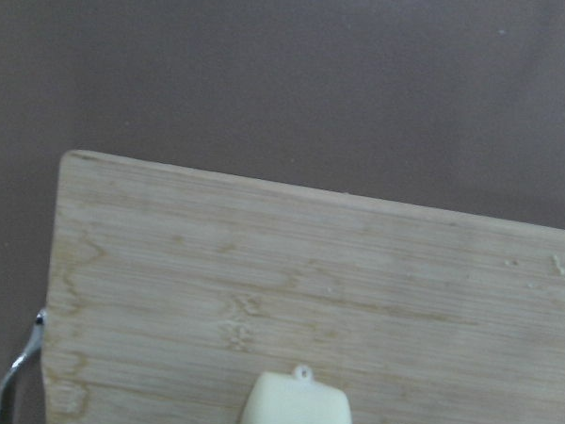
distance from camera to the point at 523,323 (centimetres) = 16.0
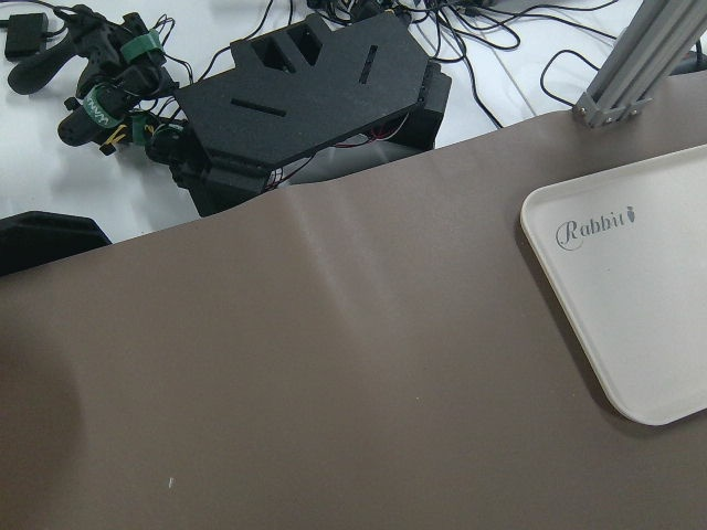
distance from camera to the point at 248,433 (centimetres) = 38.1
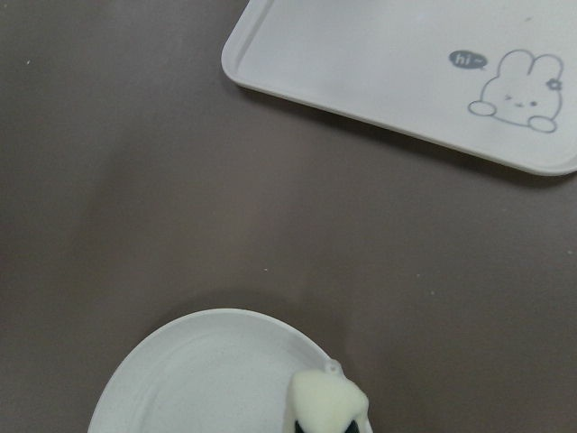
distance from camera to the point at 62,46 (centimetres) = 46.2
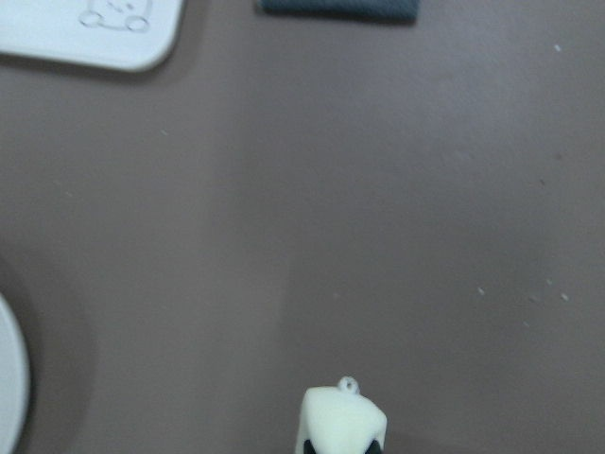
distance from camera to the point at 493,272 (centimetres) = 28.5
